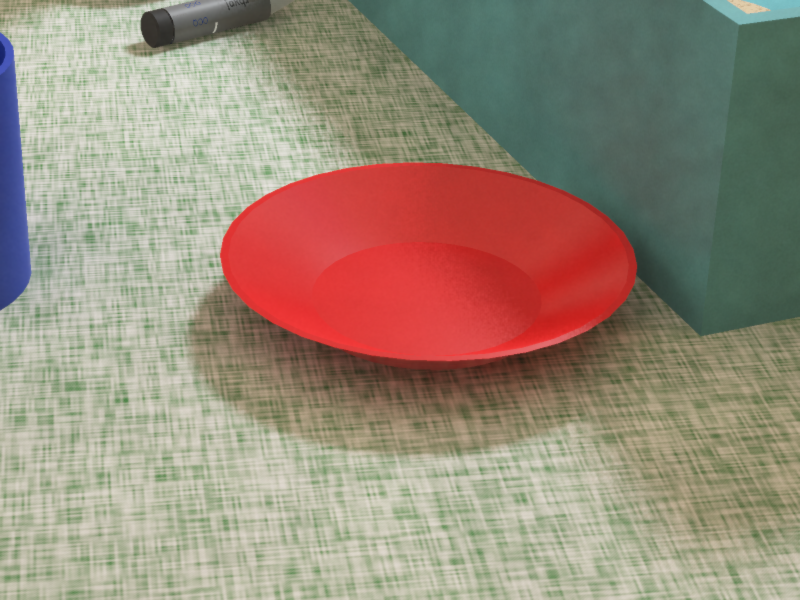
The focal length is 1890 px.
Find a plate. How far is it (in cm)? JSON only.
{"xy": [428, 263], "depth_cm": 71.7}
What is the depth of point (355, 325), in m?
0.676
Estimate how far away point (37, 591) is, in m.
0.547
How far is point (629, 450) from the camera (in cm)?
61.8
